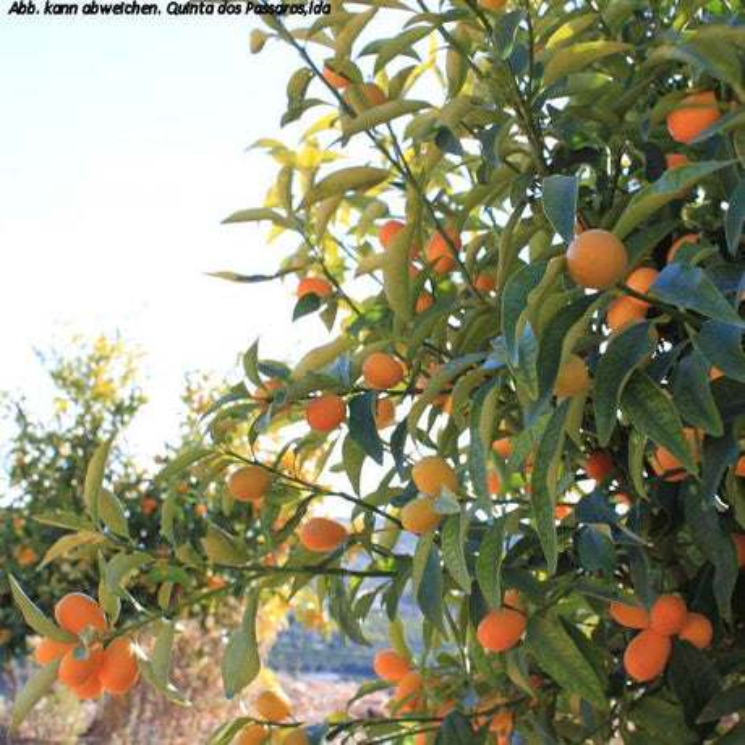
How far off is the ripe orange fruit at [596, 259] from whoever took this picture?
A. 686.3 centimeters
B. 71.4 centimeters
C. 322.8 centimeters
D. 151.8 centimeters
B.
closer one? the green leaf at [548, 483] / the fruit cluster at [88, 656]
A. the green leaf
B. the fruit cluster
A.
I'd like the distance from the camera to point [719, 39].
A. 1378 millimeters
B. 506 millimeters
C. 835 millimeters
C.
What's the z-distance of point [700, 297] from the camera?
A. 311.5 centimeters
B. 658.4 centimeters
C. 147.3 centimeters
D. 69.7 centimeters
D.
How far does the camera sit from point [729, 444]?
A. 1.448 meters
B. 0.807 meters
B.
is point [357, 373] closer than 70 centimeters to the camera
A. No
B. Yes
A.
